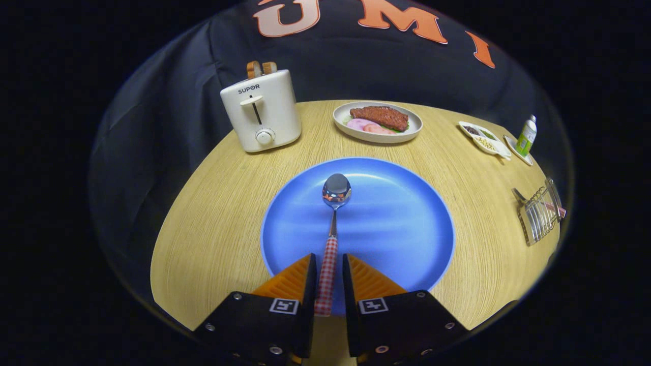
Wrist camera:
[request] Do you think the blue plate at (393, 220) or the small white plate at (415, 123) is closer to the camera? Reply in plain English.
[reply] The blue plate at (393, 220) and the small white plate at (415, 123) differ in depth, and the closer of them is the blue plate.
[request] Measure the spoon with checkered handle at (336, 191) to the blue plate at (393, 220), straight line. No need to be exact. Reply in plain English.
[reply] The segment joining the spoon with checkered handle at (336, 191) and the blue plate at (393, 220) has a length of 8 centimetres.
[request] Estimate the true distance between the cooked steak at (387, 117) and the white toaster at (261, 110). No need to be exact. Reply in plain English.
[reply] The actual distance between the cooked steak at (387, 117) and the white toaster at (261, 110) is close to 26 centimetres.
